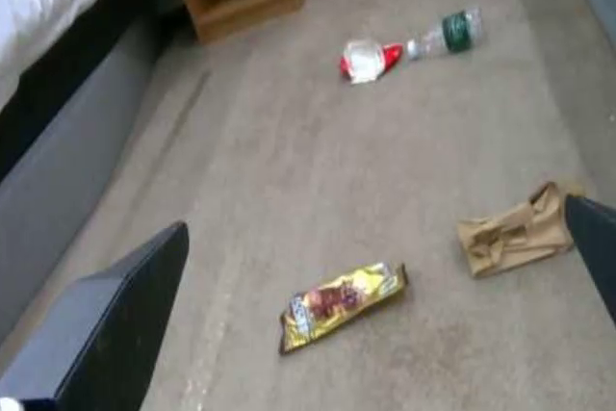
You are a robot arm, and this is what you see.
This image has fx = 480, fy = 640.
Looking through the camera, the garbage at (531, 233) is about 662 millimeters away.
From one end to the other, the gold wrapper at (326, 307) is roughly 198 millimeters.
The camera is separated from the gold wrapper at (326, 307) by 728 millimeters.
